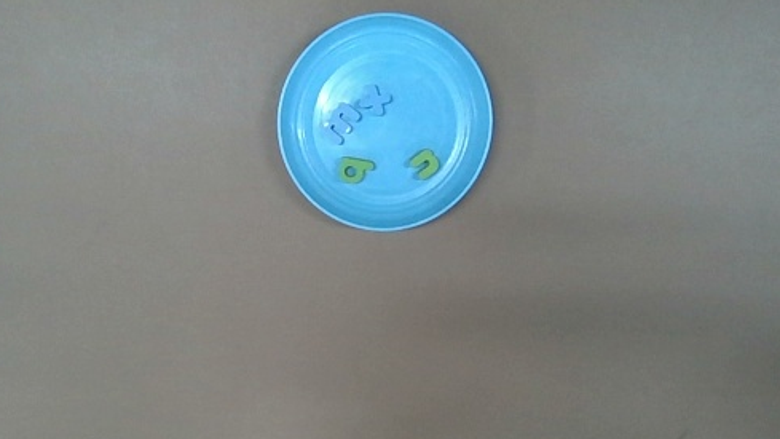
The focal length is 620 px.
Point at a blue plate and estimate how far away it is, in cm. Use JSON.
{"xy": [385, 120], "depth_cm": 59.3}
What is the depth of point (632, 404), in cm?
64.2
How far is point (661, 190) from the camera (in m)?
0.602
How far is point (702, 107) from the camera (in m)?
0.586
